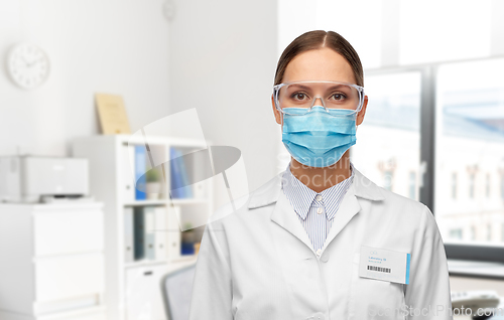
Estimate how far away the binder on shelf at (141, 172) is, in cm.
276.6
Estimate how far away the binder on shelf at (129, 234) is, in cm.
313.7
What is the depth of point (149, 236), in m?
3.217
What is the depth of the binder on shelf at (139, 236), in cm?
322.9
